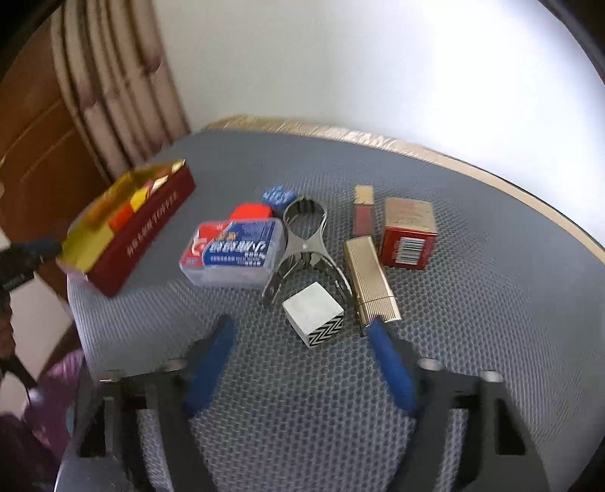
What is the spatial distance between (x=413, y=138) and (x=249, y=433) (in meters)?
0.501

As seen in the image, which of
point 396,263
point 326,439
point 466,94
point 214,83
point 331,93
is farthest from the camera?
point 214,83

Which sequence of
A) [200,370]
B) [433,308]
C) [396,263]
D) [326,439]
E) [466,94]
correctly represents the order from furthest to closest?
1. [466,94]
2. [396,263]
3. [433,308]
4. [326,439]
5. [200,370]

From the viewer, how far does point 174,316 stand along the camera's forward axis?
0.613 ft

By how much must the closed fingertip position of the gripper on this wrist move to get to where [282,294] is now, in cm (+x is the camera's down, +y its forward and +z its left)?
(-0.7, 6.2, 1.7)

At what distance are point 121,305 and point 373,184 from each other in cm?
34.4

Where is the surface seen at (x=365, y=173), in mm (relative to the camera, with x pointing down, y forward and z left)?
(-121, 307, -91)

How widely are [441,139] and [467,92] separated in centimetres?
11.5

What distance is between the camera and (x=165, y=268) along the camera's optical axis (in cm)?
22.8

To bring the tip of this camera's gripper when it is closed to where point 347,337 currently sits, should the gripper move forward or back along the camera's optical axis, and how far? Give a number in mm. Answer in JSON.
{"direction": "forward", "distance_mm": 30}

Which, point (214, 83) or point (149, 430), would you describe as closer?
point (149, 430)

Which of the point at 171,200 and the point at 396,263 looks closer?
the point at 396,263

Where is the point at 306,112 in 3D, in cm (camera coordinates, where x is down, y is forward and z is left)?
(-34.7, 47.5, -1.4)

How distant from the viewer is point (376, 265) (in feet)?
0.571

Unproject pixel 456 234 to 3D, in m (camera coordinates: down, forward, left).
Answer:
(-0.026, 0.211, -0.168)

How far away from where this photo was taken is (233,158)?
1.336 feet

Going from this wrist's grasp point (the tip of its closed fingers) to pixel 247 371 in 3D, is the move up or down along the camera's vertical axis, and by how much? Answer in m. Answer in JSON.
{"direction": "down", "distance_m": 0.044}

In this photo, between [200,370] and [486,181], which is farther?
[486,181]

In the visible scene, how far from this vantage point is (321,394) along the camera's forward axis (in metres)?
0.134

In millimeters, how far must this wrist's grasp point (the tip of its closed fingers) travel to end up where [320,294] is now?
25

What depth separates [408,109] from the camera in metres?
0.336

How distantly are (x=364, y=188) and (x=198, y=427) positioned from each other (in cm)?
27.6

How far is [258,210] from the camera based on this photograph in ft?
0.799

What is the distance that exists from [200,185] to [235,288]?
0.779 ft

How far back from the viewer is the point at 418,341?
0.149m

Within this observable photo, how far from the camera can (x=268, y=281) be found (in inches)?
7.15

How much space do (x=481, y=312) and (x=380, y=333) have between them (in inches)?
5.29
